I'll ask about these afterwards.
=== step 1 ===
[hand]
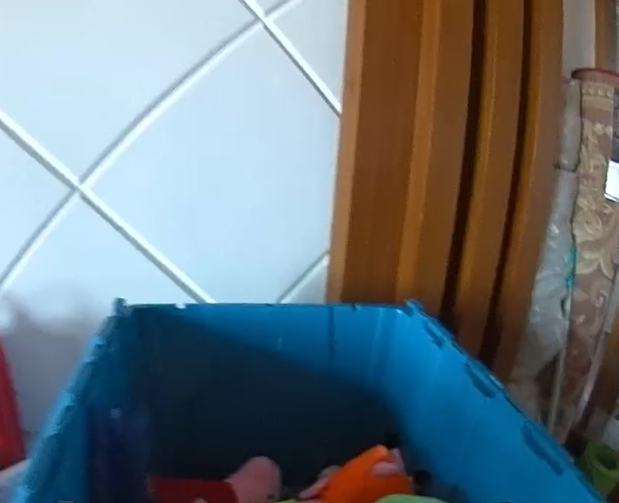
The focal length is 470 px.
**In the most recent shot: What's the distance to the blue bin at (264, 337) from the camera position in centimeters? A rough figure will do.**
60 cm

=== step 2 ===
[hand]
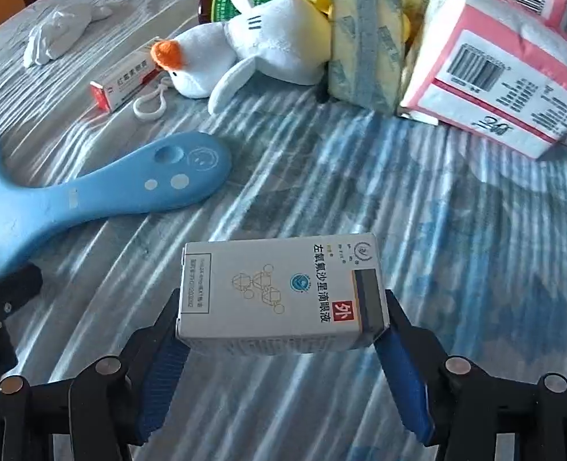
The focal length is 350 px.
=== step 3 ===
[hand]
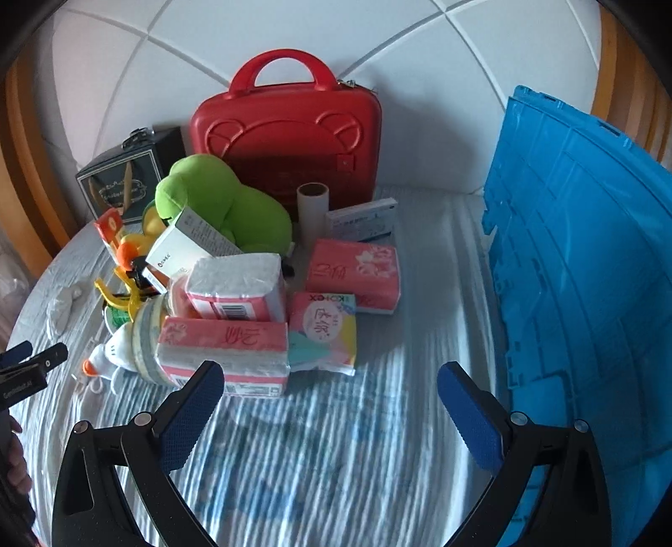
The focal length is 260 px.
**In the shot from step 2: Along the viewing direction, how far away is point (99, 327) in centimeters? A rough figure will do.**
15 cm

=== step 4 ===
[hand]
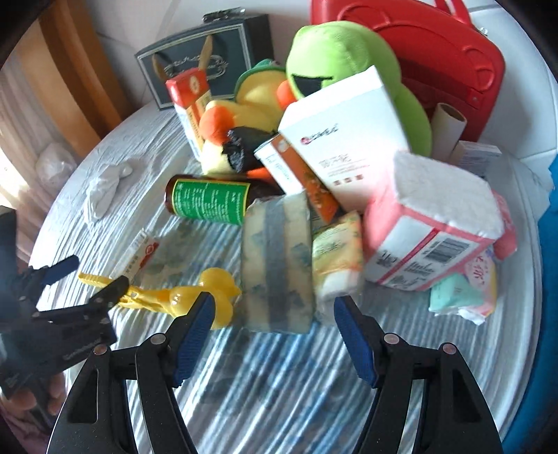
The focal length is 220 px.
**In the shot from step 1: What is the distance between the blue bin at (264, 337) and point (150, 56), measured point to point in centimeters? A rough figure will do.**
49 cm

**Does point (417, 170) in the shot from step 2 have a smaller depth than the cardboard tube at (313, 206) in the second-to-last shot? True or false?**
True

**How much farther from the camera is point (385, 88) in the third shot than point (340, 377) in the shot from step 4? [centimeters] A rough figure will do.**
23 cm

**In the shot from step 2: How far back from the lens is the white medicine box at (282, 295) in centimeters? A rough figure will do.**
10 cm

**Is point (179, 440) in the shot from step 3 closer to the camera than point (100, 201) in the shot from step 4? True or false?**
True

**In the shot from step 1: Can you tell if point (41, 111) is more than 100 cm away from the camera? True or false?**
False

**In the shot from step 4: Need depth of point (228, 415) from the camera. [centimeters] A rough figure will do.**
15 cm

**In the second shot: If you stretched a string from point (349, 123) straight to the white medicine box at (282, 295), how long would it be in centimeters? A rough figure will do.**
16 cm

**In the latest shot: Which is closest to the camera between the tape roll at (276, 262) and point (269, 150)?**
The tape roll at (276, 262)

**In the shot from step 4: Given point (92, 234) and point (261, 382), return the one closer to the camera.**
Point (261, 382)

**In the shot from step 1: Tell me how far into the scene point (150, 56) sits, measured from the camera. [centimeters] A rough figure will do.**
69 cm

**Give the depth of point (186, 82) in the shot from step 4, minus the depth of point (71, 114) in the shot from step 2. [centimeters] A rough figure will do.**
-6 cm

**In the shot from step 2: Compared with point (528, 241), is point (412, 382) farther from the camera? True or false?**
False

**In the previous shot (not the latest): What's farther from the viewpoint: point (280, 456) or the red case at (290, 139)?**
The red case at (290, 139)

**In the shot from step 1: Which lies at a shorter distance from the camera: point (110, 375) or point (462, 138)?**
Point (110, 375)

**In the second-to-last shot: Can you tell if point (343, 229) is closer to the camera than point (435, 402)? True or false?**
False

